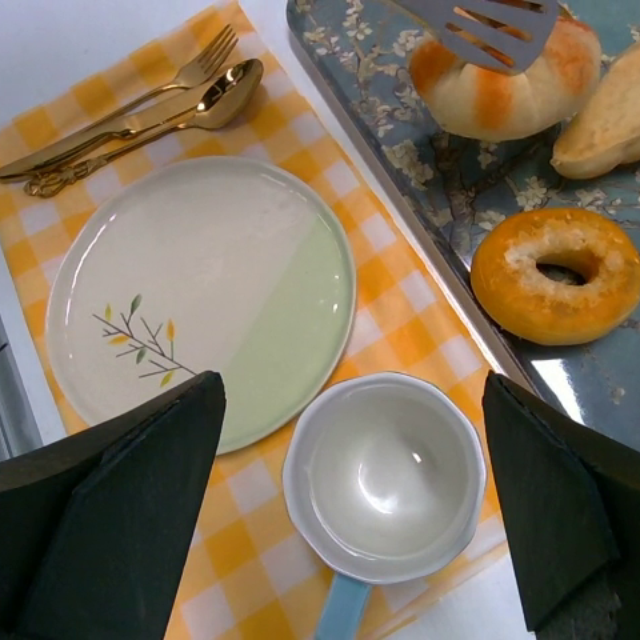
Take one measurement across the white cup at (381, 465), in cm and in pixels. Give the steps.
True size: about 7.9 cm
Edge pixels: (362, 378), (406, 580)
Apparent size = sqrt((406 - 362)^2 + (580 - 378)^2) = 207 px
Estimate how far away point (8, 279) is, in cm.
37.6
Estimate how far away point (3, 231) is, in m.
0.386
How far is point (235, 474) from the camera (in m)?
0.315
